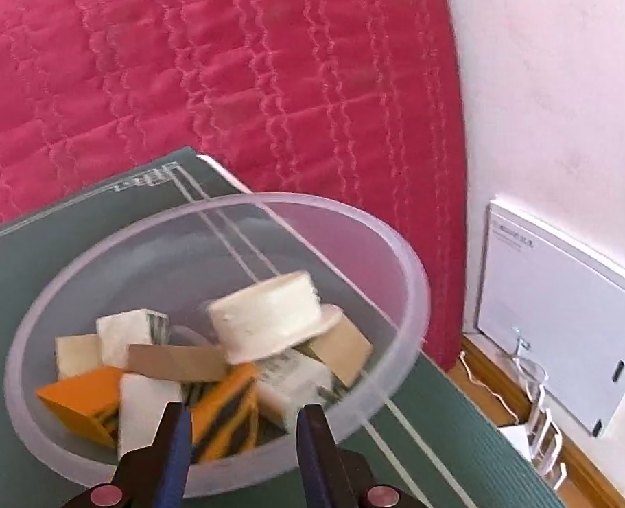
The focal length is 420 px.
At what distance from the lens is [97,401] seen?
0.515ft

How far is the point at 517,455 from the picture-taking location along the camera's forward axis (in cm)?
15.0

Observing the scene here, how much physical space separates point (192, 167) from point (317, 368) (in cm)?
37.8

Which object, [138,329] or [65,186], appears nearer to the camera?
[138,329]

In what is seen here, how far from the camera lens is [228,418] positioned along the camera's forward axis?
139mm

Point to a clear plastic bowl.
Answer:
(350,239)

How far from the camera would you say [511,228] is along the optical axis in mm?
761

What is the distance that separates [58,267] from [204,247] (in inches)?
5.99

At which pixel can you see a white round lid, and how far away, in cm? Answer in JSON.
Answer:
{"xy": [265, 316], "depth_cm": 16.9}

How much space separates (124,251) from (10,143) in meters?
0.34

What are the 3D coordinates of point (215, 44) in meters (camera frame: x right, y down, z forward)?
(-0.119, -0.287, 0.516)

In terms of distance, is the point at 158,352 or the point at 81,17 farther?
the point at 81,17

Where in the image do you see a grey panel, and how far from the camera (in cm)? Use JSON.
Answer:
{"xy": [562, 314], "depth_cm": 68.5}

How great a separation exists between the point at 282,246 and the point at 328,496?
0.23 meters

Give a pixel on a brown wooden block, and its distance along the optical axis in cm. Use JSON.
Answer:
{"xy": [176, 364], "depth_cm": 16.3}

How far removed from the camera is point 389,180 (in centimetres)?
71.7

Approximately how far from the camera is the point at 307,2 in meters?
0.54

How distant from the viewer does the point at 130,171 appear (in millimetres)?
520

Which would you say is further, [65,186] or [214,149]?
[214,149]

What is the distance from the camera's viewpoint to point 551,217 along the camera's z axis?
680mm

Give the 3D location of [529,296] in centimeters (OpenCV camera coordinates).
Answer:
(43.5, 7.0, 76.1)
